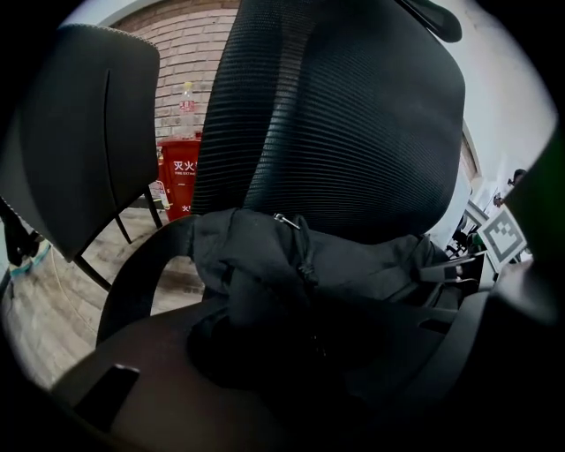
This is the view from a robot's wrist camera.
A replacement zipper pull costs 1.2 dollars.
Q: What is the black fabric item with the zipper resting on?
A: It is resting on the seat of the mesh-backed chair.
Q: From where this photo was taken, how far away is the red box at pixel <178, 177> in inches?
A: 20.2 inches
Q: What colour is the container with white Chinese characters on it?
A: The container is red.
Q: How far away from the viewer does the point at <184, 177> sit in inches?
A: 20.3 inches
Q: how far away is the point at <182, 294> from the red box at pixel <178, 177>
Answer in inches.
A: 20.6 inches
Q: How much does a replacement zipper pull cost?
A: A replacement zipper pull costs 1.2 dollars.
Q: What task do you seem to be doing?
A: Handling a black fabric item on a chair
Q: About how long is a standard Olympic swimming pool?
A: 50 metres
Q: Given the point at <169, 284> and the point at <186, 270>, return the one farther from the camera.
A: The point at <186, 270>
